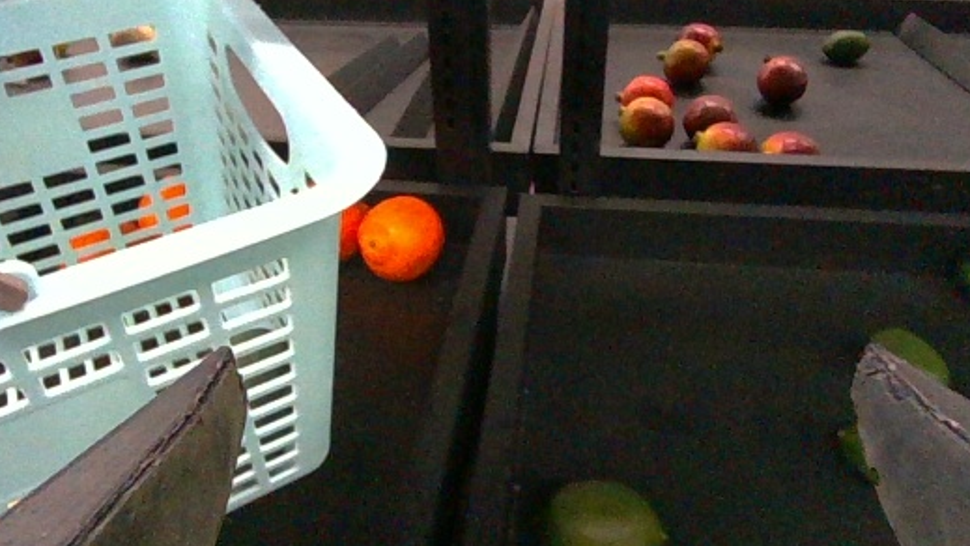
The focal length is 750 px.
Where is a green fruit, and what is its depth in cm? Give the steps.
Position in the image: (604, 528)
Edge pixels: (546, 530), (664, 530)
Size in the image = 664 − 546 = 118 px
Physical size ≈ 8.2 cm
Depth = focal length × physical size / size in the image = 750 × 8.2 / 118 = 52.1 cm
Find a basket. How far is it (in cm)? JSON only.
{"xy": [152, 264], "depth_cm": 23.5}
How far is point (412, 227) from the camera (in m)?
0.686
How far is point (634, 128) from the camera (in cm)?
104.5
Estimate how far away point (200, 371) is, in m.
0.091
